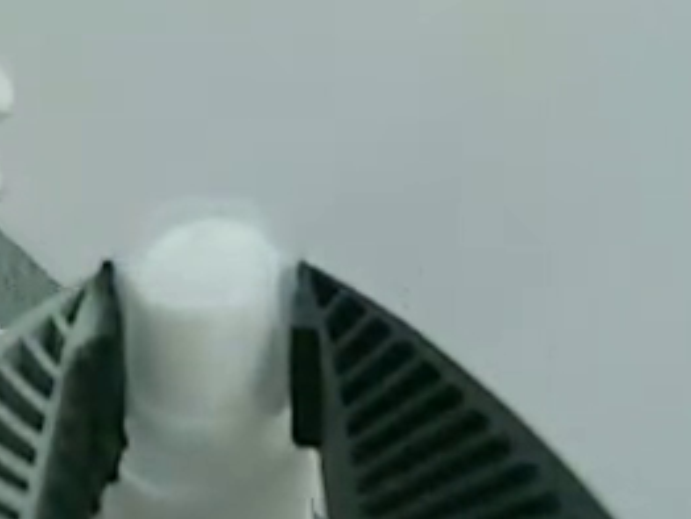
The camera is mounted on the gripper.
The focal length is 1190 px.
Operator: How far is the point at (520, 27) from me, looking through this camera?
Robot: 59.0 centimeters
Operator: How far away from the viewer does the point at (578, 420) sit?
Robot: 72.9 centimeters
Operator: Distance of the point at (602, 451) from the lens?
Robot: 74.5 centimeters
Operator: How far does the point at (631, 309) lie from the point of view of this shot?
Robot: 69.0 centimeters
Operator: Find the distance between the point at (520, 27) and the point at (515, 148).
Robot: 6.7 centimeters
